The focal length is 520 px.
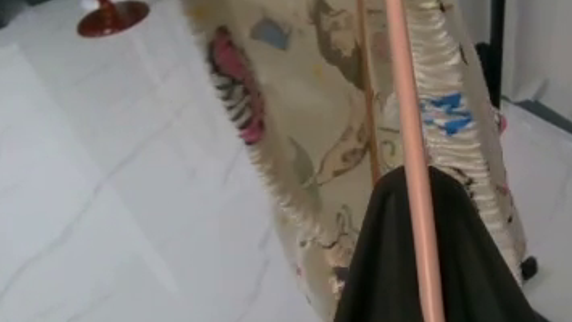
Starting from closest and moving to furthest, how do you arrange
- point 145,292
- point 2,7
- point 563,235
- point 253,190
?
point 563,235 → point 145,292 → point 253,190 → point 2,7

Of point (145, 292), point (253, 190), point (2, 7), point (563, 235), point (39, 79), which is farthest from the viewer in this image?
point (2, 7)

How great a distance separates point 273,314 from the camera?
4.556 feet

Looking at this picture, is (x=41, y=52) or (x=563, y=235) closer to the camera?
(x=563, y=235)

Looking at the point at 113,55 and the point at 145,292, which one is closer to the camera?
the point at 145,292

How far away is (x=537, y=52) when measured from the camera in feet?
5.272

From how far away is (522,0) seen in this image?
1.538m

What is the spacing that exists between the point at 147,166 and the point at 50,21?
1716 millimetres

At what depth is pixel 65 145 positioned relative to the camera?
2228 millimetres

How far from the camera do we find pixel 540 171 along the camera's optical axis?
151.2 centimetres

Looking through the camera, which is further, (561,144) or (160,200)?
(160,200)

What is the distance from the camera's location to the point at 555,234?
1.333 m

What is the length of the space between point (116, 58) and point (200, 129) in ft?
2.823

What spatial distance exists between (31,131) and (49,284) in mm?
931

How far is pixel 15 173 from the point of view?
85.16 inches

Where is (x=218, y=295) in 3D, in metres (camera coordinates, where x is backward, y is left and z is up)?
(-1.485, 0.186, -0.380)

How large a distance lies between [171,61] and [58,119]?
0.552 metres

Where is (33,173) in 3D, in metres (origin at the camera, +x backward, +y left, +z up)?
(-2.137, 0.947, -0.051)

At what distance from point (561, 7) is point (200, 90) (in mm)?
1473

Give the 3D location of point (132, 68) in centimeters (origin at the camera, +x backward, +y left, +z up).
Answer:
(-261.8, 70.5, 43.1)

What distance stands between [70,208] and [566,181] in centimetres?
165.1

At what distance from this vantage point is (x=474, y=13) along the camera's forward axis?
163.5cm

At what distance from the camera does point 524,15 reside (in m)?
1.562
